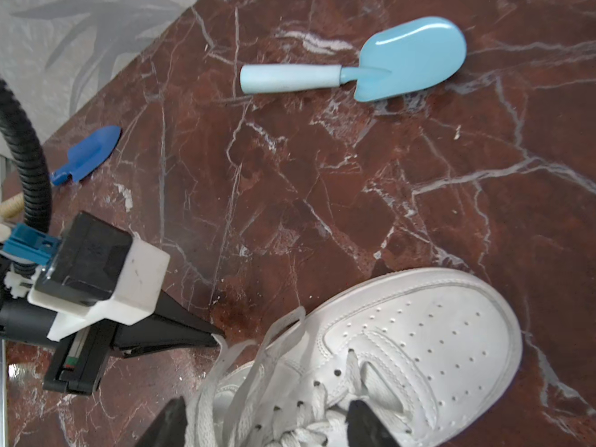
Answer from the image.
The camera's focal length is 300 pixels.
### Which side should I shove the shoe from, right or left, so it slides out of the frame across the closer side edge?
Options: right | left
left

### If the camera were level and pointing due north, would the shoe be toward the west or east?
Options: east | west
east

